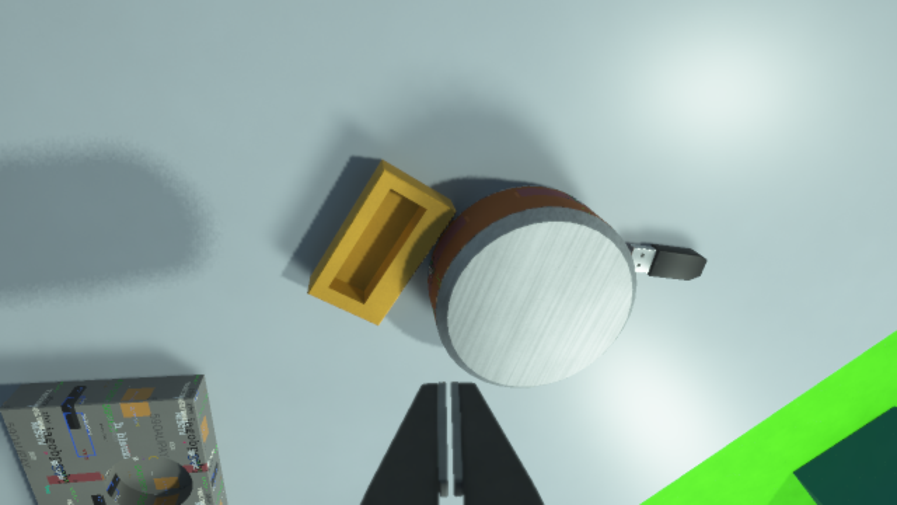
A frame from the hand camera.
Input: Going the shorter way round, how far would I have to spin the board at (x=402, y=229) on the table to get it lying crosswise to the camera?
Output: 56°
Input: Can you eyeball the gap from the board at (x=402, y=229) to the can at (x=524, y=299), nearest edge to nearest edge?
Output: 0.4 cm
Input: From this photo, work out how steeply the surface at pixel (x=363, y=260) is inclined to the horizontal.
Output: 0°
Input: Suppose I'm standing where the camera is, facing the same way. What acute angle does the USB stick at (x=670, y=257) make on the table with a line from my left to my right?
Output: 11°
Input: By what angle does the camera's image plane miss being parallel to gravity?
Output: 63°
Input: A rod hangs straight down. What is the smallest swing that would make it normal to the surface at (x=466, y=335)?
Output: 0°
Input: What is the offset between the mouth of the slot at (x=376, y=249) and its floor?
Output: 1.1 cm
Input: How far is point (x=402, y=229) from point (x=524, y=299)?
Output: 5.8 cm
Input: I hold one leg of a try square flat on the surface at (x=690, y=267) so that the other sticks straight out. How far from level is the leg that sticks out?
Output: 87°
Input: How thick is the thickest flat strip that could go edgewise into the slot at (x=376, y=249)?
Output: 1.7 cm
